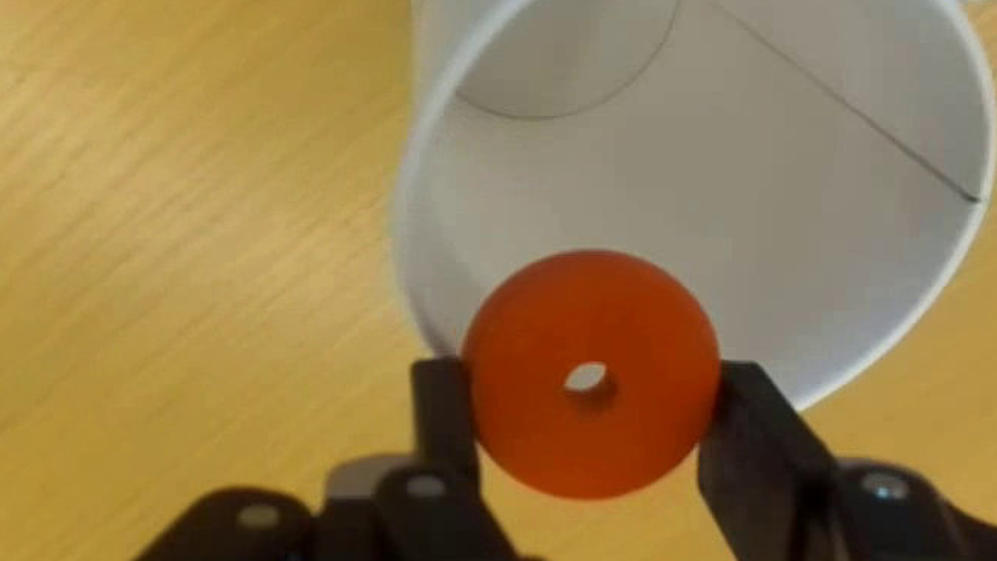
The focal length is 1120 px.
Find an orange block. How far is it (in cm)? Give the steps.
Pixel: (598, 448)
Edges: (574, 252), (615, 497)
Size in the image = sqrt((615 - 574)^2 + (497 - 252)^2) = 248 px
Physical size: about 3.6 cm
Distance from the camera = focal length * physical size / size in the image = 1120 * 3.6 / 248 = 16.3 cm
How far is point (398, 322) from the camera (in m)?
0.302
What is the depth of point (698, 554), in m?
0.366
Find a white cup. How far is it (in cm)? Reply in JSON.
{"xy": [825, 32], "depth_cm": 19.9}
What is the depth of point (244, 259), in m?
0.287
